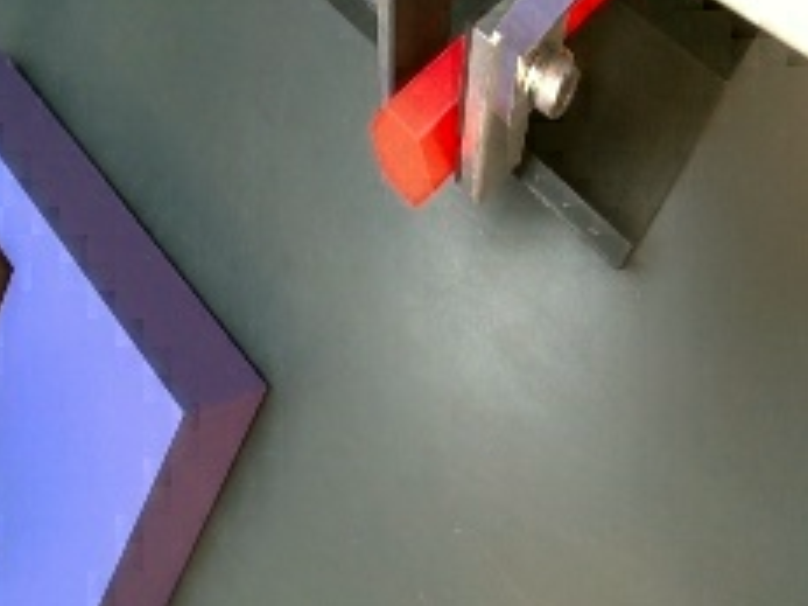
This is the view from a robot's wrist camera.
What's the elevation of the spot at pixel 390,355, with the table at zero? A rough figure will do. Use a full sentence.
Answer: Measured up from the table, the spot at pixel 390,355 is at 0 cm.
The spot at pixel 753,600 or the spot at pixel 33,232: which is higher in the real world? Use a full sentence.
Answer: The one that's higher is the spot at pixel 33,232.
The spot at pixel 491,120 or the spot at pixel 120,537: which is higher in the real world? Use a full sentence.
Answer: Of the spot at pixel 491,120 and the spot at pixel 120,537, the spot at pixel 491,120 is higher.
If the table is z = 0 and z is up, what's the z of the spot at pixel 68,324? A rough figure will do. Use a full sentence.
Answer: Relative to the table, the height of the spot at pixel 68,324 is 5 cm.
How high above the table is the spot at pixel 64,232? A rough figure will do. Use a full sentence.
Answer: The spot at pixel 64,232 is 5 cm above the table.
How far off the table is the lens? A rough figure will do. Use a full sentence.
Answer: The lens's height over the table is 21 cm.
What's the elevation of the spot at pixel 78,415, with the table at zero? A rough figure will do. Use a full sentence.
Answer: Relative to the table, the height of the spot at pixel 78,415 is 5 cm.
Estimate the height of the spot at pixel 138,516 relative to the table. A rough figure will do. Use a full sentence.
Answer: Measured up from the table, the spot at pixel 138,516 is at 5 cm.
